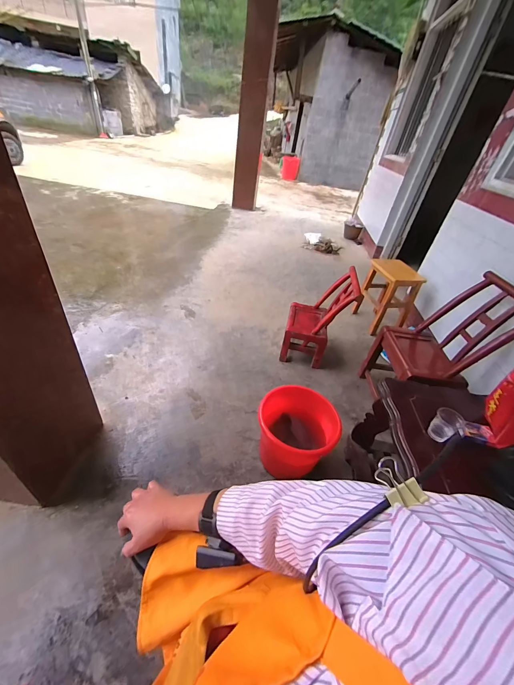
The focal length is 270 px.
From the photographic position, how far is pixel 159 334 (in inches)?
67.57

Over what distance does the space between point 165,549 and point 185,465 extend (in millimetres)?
629

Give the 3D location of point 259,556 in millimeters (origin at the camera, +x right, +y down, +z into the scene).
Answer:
(3, 285, 365)

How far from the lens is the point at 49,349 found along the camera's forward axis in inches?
31.66

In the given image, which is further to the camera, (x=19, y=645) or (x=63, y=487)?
(x=63, y=487)

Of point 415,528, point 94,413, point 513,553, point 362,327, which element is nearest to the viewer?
point 513,553

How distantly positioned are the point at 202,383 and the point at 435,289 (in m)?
1.504

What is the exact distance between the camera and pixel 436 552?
0.517 feet

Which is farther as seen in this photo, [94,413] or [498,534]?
[94,413]

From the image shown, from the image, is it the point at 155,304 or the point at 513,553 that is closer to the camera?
the point at 513,553

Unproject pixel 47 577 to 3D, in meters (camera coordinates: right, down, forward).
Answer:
(-0.621, 0.697, 0.815)

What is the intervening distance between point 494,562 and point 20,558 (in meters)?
1.217

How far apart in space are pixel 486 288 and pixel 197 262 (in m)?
2.123

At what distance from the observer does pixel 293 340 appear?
1726mm

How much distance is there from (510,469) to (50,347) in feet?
4.037

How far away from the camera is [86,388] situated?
1.014 meters

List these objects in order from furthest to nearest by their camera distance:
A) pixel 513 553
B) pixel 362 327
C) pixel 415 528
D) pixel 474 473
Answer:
pixel 362 327
pixel 474 473
pixel 415 528
pixel 513 553

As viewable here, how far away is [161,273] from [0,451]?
184.0 cm

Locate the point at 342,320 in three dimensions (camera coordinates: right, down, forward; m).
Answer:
(0.666, -0.169, 2.132)

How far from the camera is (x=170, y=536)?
1.598ft

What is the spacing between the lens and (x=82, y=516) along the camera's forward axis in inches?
36.73

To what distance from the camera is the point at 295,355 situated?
165.2 cm

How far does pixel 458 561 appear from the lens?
0.149m
